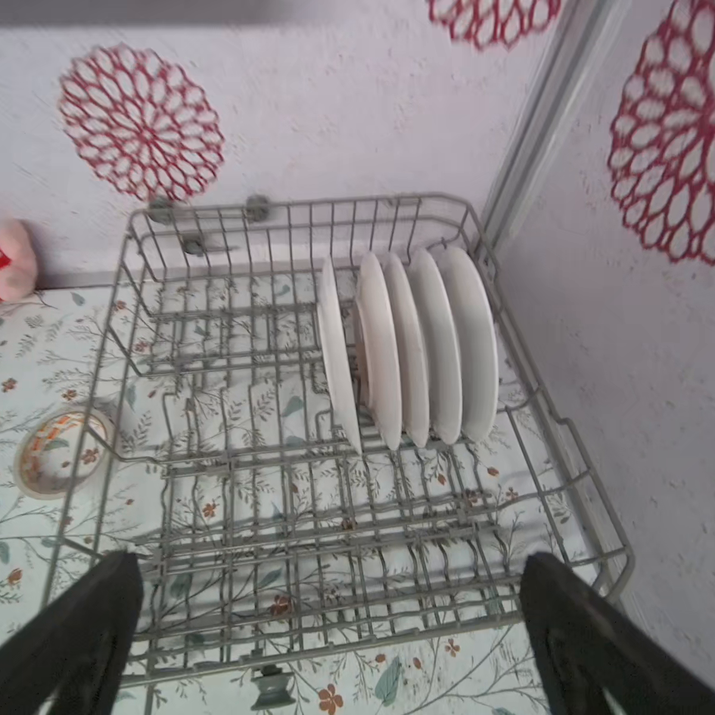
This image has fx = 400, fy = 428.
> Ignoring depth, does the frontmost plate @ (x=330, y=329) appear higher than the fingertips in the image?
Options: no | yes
yes
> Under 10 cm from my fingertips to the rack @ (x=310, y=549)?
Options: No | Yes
No
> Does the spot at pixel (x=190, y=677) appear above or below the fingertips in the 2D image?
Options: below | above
below
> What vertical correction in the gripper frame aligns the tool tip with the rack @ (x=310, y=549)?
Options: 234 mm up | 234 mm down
234 mm down
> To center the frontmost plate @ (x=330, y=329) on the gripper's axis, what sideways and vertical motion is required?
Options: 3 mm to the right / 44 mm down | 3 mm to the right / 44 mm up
3 mm to the right / 44 mm down
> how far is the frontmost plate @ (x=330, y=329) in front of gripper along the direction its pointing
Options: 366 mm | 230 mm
230 mm
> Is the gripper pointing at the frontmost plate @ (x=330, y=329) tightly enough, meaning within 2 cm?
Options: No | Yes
No
